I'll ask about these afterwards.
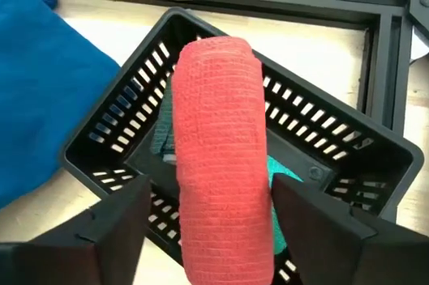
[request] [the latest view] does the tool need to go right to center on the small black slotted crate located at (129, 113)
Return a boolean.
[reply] false
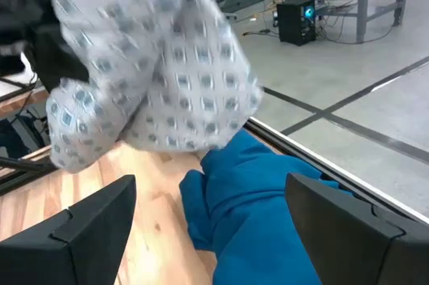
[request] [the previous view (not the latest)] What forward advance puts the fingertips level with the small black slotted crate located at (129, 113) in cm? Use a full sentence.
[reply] The small black slotted crate located at (129, 113) is 7.1 cm ahead.
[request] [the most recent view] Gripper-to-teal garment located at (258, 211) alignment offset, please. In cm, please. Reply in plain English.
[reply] 7.1 cm right and 13.7 cm down to line up with the teal garment located at (258, 211).
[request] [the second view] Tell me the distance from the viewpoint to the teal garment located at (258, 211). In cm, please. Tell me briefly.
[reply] 32.8 cm from the camera.
